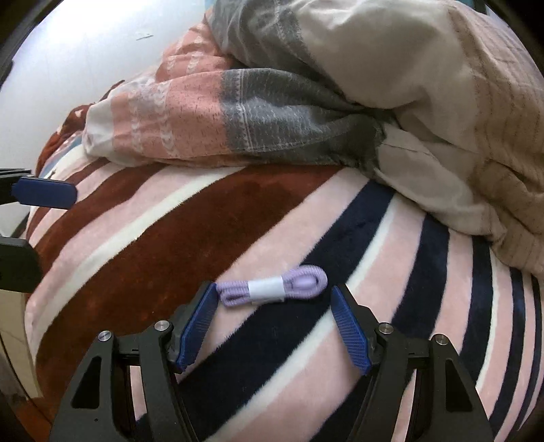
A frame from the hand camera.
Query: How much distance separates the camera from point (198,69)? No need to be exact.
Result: Approximately 22 cm
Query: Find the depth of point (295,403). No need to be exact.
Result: Approximately 8 cm
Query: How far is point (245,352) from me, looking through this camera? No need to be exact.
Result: Approximately 10 cm
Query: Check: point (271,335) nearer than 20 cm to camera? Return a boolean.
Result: True
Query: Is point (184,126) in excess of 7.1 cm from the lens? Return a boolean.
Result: True
